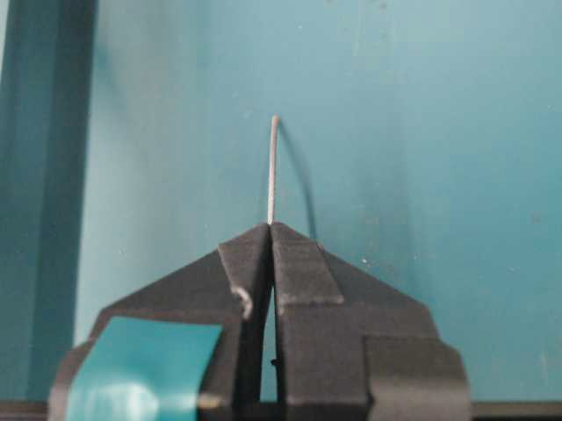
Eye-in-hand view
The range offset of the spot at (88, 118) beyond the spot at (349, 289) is 0.106 metres.
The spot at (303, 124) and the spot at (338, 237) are 0.043 metres apart.
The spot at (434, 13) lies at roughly 0.211 metres from the camera.
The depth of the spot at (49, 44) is 0.211 metres.
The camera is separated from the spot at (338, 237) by 0.193 metres.
